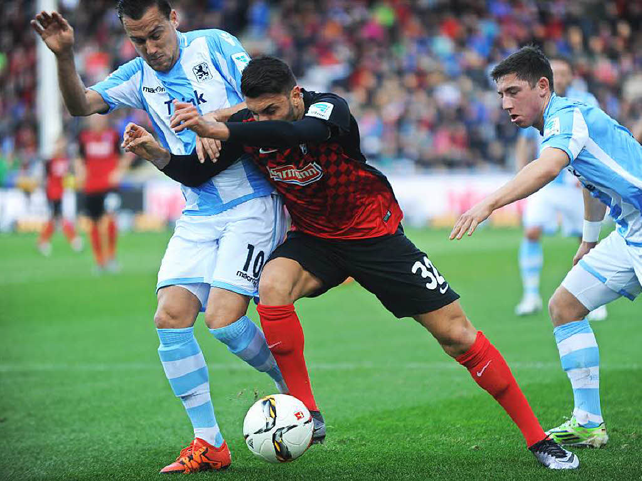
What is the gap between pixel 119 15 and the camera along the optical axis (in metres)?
9.80

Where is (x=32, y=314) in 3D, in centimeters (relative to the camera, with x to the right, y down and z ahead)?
(-343, 88, 2147)

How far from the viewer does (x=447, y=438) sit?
33.5ft

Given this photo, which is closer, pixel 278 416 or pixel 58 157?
pixel 278 416

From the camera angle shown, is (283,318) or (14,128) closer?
(283,318)

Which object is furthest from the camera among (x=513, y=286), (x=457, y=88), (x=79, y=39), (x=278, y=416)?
(x=79, y=39)

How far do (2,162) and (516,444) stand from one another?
41.3 meters

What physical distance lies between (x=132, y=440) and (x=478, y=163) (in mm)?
33144

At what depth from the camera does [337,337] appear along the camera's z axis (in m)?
17.7

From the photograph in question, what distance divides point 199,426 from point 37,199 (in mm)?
36422

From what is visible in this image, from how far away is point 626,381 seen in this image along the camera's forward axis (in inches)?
505

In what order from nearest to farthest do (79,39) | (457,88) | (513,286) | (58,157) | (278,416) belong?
(278,416)
(513,286)
(58,157)
(457,88)
(79,39)

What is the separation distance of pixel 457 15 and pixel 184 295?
1790 inches

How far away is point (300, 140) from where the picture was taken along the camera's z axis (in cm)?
855

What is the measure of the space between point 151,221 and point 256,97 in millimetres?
35379

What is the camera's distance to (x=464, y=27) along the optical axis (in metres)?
52.6

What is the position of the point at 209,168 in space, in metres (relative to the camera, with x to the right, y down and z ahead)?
(-0.61, -0.39, 9.88)

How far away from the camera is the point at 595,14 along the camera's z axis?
51314 mm

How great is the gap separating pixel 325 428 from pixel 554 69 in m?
7.24

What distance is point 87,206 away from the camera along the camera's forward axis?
3066 cm

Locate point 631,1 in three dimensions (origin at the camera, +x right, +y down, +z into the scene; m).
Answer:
(9.01, -6.94, 52.41)

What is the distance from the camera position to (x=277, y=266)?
31.0 feet

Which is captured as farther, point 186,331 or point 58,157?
point 58,157
